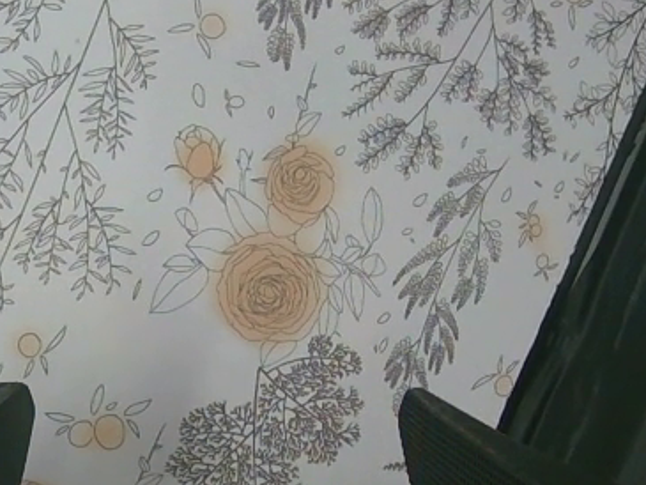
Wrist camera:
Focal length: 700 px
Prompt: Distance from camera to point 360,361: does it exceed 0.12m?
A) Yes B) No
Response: A

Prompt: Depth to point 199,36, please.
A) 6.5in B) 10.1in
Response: B

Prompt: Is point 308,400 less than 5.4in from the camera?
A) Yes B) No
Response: B

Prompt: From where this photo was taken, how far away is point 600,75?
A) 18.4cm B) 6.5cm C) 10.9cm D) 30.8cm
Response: D

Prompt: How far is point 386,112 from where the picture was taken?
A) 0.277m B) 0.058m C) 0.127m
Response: A

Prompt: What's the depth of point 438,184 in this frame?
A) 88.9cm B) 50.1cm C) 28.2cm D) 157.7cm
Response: C

